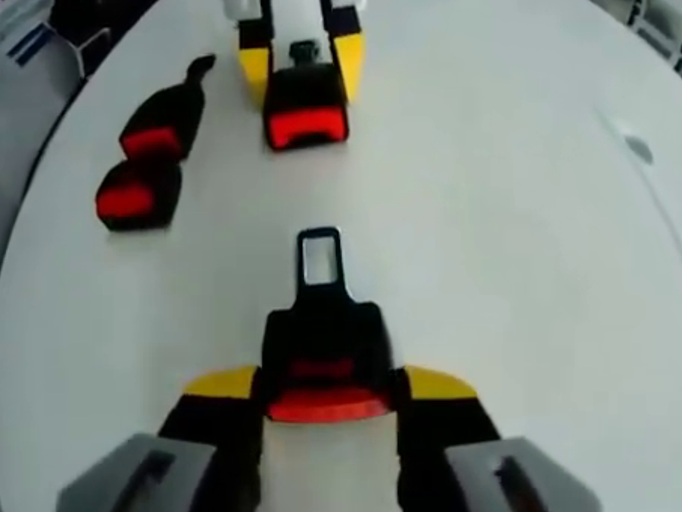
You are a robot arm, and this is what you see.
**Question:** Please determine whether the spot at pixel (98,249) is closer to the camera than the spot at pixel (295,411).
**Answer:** no

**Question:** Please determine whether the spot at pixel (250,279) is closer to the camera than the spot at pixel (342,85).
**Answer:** yes

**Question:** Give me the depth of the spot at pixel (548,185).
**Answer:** ~171 millimetres

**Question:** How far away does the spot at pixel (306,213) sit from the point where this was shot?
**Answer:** ~168 millimetres

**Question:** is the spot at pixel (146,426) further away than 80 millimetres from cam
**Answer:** yes

